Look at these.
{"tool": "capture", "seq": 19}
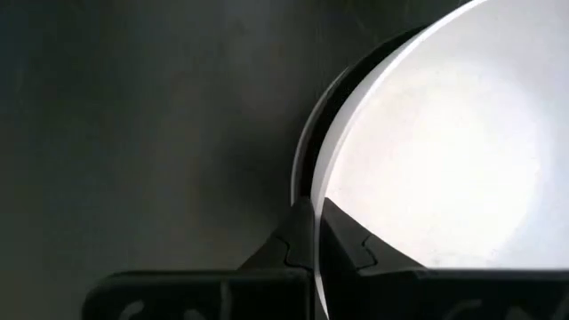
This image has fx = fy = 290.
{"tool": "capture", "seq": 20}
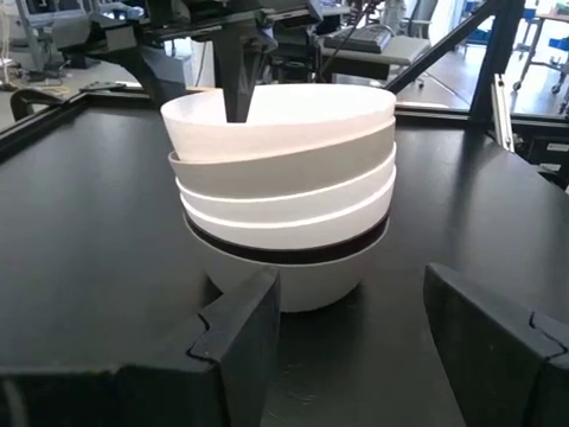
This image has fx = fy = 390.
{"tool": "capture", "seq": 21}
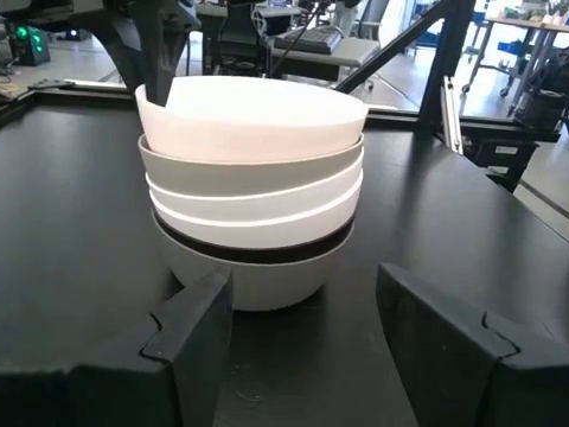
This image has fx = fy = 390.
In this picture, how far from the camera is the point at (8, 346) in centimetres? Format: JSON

{"value_cm": 23.9}

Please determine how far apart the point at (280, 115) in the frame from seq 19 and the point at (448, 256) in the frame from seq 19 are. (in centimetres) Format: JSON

{"value_cm": 13.1}

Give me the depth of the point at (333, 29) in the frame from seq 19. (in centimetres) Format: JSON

{"value_cm": 20.3}

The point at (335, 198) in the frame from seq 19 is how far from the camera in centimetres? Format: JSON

{"value_cm": 12.3}

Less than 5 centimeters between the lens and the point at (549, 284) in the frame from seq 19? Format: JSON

{"value": true}

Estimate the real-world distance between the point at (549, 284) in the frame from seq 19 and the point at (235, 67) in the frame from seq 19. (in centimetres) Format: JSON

{"value_cm": 19.5}

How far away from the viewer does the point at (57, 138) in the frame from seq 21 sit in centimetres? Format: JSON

{"value_cm": 53.6}

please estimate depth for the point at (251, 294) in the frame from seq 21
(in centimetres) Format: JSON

{"value_cm": 26.3}

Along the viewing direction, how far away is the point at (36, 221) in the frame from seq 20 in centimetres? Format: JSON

{"value_cm": 39.1}

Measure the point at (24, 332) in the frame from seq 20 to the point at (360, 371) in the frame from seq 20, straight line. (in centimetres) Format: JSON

{"value_cm": 22.7}

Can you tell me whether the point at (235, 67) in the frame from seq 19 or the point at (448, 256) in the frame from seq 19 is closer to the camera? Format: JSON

{"value": "point at (448, 256) in the frame from seq 19"}

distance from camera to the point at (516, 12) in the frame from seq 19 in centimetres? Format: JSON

{"value_cm": 10.9}

